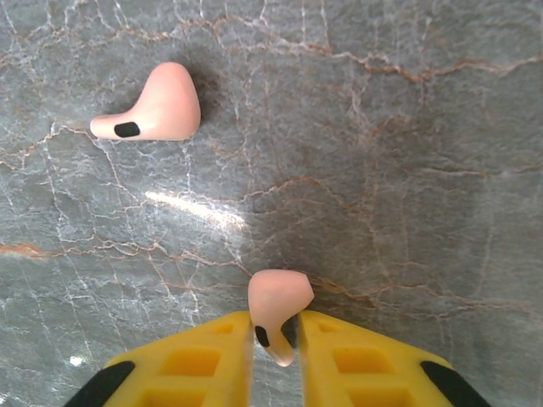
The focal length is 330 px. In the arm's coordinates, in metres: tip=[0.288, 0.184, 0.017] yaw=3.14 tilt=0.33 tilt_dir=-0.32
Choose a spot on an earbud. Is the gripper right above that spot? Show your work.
Earbud: at (280, 292)
Spot straight below the gripper: (276, 325)
Offset right in the image ≈ 0.002 m
Offset up in the image ≈ 0.014 m
Image right, in the arm's axes = (cos(yaw), sin(yaw)) = (cos(3.14), sin(3.14)) = (-1.000, 0.002)
Image up, in the arm's axes = (-sin(yaw), cos(yaw)) = (-0.002, -1.000)
Move = offset right * image right + offset up * image up = 0.002 * (-1.000, 0.002) + 0.014 * (-0.002, -1.000) = (-0.002, -0.014) m
New position = tip + move = (0.288, 0.184) + (-0.002, -0.014) = (0.286, 0.170) m
Distance to move = sqrt((-0.002)^2 + (-0.014)^2) = 0.014 m
Lined up (within 0.02 m)? 0.014 < 0.02, so yes
